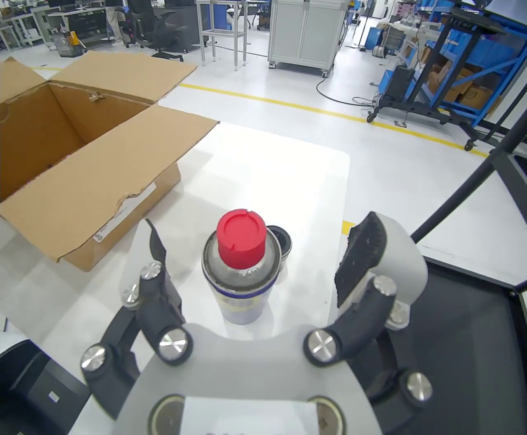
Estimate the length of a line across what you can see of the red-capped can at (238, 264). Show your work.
True span: about 5.8 cm
Edge pixels: (203, 250), (275, 280)
Apparent span = sqrt((275 - 203)^2 + (280 - 250)^2) = 78 px
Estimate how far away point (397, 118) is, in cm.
206.8
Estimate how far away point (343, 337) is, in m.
0.060
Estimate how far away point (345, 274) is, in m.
0.093
